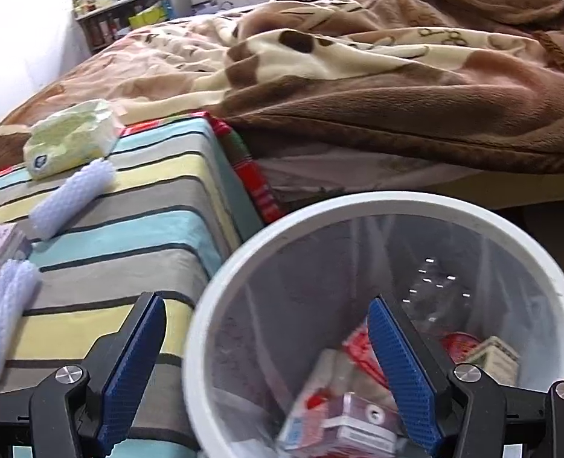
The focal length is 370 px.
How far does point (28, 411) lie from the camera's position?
63 mm

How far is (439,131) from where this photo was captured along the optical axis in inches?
19.33

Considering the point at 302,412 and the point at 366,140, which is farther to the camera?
the point at 366,140

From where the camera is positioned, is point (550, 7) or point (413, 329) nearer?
point (413, 329)

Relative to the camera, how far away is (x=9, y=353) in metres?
0.224

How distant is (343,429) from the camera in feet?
0.698

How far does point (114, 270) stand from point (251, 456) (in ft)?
0.603

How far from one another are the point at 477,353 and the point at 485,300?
4.8 centimetres

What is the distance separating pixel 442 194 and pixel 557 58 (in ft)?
1.289

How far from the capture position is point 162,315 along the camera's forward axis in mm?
114

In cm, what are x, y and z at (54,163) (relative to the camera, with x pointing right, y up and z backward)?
(-30.5, 8.4, -42.5)

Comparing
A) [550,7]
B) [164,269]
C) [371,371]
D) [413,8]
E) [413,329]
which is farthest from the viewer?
[413,8]

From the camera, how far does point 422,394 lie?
76 mm

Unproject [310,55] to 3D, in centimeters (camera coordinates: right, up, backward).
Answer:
(5.9, 34.4, -68.1)

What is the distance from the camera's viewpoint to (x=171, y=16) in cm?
202.0

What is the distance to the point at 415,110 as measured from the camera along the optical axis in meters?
0.486

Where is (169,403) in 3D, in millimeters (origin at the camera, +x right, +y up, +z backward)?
(-63, -101, -190)

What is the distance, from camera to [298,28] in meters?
0.799

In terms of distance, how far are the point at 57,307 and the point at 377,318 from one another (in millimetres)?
257

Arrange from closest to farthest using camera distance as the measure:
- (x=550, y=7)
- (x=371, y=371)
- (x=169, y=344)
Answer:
(x=169, y=344), (x=371, y=371), (x=550, y=7)

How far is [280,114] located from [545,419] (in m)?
0.506

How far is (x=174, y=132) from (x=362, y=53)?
410 mm

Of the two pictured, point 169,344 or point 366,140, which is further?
point 366,140
